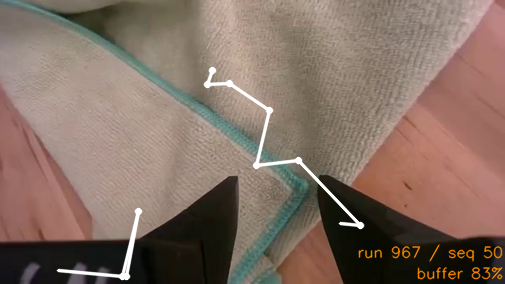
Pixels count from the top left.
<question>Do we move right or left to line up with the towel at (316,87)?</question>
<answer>right</answer>
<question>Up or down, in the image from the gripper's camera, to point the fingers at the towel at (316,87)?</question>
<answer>up</answer>
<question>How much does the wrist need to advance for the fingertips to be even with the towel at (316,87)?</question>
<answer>29 millimetres</answer>
